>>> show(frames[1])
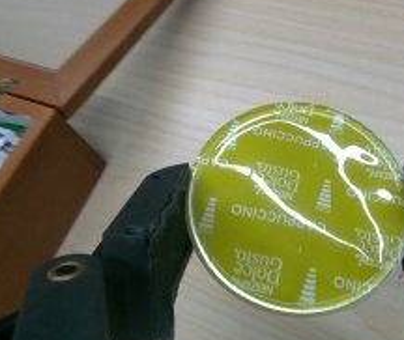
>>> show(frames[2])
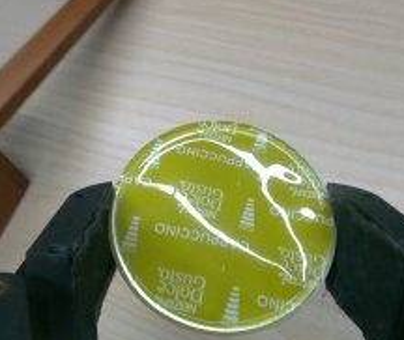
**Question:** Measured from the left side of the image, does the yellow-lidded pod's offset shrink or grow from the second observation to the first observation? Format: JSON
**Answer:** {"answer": "grow"}

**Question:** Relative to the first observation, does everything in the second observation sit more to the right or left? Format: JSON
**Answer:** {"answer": "left"}

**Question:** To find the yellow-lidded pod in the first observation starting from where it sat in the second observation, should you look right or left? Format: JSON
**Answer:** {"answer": "right"}

